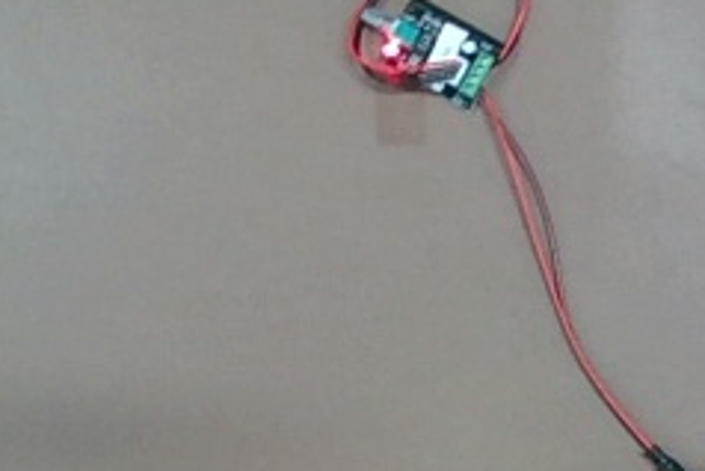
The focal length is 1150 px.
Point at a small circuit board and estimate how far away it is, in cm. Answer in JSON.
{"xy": [433, 48], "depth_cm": 53.6}
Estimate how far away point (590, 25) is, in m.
0.543
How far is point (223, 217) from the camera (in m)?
0.554
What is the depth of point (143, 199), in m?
0.553
